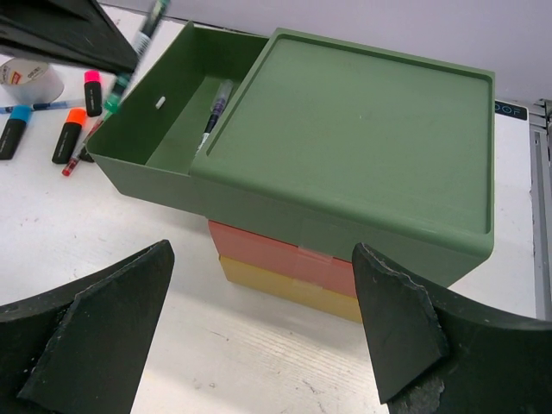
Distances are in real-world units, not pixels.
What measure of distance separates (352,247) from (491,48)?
55.9cm

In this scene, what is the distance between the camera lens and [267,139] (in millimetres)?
248

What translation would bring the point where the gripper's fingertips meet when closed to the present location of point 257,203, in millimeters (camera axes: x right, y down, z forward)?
(-7, -23, 88)

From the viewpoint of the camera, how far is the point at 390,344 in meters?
0.102

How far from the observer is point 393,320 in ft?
0.327

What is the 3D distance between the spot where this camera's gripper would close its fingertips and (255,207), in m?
0.097

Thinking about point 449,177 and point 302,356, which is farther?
point 302,356

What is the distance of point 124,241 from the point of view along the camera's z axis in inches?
17.48

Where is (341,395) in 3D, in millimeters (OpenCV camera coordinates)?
(69, 193, 354)

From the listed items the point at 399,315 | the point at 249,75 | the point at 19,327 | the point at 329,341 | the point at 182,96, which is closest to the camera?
the point at 19,327

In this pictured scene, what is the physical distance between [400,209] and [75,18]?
231 millimetres

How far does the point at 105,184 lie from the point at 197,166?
0.326m

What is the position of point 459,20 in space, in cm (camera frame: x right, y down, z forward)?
(30.9, -32.4, 56.4)

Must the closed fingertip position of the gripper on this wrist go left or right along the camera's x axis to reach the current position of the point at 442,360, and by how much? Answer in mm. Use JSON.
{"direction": "right", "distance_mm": 41}

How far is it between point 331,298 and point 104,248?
0.298m

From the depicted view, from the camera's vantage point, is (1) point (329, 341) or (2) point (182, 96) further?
(1) point (329, 341)

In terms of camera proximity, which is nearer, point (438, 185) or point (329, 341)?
point (438, 185)

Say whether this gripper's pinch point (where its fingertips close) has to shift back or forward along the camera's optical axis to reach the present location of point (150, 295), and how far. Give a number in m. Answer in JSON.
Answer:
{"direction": "back", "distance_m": 0.026}

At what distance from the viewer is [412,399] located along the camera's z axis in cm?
8.6

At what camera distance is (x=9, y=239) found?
0.444 meters

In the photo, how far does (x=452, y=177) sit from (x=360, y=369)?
24.2cm

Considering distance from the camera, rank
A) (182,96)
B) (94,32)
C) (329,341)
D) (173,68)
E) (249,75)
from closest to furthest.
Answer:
(94,32) < (249,75) < (173,68) < (182,96) < (329,341)

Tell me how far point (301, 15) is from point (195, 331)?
60.3 centimetres

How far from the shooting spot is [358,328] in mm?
390

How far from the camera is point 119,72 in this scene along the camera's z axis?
0.729 ft

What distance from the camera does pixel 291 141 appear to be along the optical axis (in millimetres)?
246

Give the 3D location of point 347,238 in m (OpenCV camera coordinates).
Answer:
(0.050, 0.018, 0.237)
